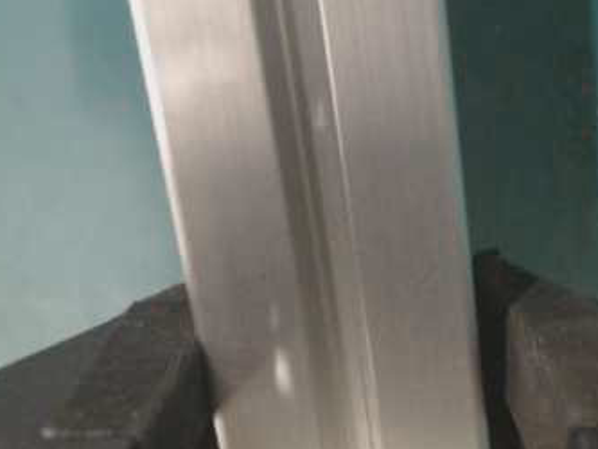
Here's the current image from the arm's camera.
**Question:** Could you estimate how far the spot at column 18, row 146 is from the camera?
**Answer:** 19.0 cm

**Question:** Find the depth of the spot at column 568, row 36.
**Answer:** 17.4 cm

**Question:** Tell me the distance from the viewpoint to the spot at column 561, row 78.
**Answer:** 17.6 cm

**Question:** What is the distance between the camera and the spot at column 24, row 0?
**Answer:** 18.1 cm

